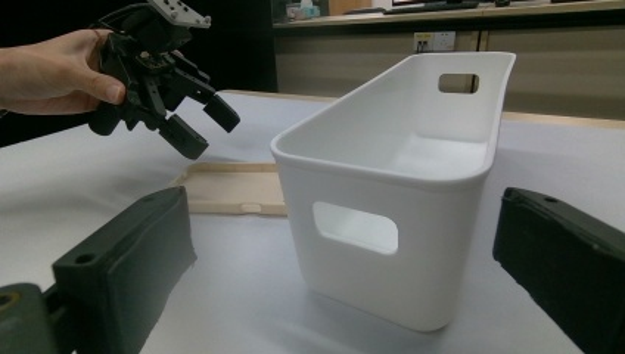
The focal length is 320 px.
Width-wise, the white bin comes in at 9.4 cm.
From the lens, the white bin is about 31.5 cm away.
